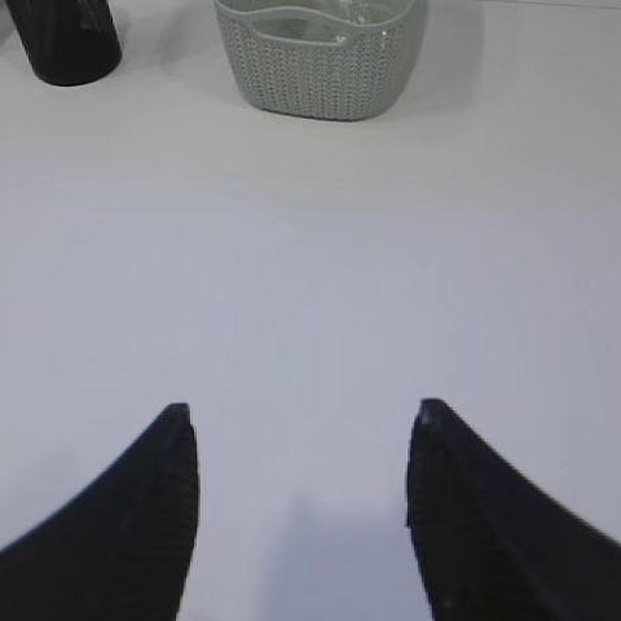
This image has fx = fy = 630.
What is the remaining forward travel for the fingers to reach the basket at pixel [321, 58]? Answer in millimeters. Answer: To be level with the basket at pixel [321, 58], the gripper must still advance 392 mm.
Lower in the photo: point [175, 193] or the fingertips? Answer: In the photo, the fingertips appear lower than point [175, 193].
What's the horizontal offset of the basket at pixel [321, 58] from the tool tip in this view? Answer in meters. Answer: The lateral move that lines the hand up with the basket at pixel [321, 58] is 0.024 m to the right.
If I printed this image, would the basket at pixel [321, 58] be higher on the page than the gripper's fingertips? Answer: Yes.
